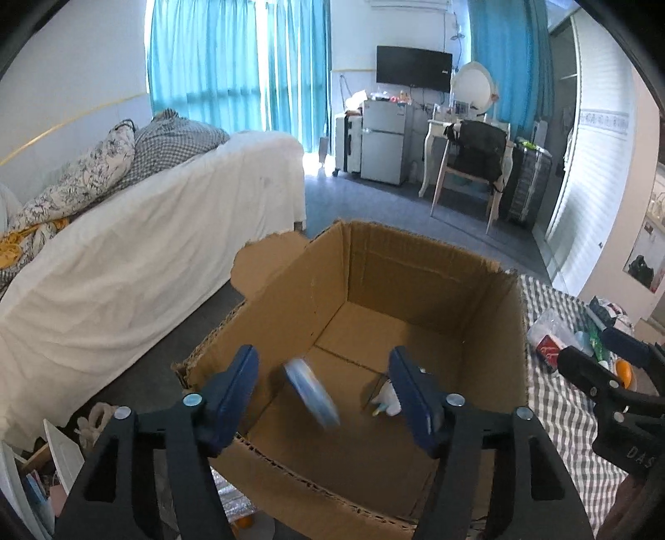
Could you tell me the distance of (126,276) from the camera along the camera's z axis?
633 millimetres

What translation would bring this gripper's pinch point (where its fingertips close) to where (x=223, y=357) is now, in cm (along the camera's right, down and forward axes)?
(-8.1, 2.5, 6.3)

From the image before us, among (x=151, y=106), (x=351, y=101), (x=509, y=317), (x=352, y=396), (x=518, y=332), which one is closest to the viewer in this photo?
(x=518, y=332)

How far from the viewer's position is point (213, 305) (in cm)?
100.2

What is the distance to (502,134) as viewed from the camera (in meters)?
1.069

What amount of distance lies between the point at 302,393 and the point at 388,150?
90.54 inches

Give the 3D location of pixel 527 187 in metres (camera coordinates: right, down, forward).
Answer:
(1.680, -0.793, 1.478)

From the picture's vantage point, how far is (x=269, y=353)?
0.257m

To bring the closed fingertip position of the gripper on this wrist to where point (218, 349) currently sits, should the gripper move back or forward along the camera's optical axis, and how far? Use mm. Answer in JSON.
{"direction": "forward", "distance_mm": 57}

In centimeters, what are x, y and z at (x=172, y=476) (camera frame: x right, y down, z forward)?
(-3.5, 4.5, 4.0)

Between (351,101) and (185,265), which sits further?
(351,101)

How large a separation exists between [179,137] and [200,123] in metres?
0.298

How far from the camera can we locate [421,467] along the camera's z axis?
0.210 m

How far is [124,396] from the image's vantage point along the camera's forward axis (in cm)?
64.5

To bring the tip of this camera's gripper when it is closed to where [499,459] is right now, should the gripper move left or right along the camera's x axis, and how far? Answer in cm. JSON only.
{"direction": "right", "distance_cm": 5.5}

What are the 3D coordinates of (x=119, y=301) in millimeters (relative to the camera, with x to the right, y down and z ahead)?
(-641, 54, 625)

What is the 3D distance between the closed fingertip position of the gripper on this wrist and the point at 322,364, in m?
0.206

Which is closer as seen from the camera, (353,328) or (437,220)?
(353,328)

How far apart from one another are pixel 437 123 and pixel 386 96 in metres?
0.680

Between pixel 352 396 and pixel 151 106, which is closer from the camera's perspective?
pixel 352 396

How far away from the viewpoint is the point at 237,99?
230.4 cm

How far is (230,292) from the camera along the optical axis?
1072mm

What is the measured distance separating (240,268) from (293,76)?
3.280 meters

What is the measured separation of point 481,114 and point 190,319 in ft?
8.600

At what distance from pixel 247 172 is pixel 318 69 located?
228.9 cm

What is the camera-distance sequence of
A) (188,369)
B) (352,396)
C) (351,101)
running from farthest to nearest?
1. (351,101)
2. (352,396)
3. (188,369)

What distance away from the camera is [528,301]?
0.346 metres
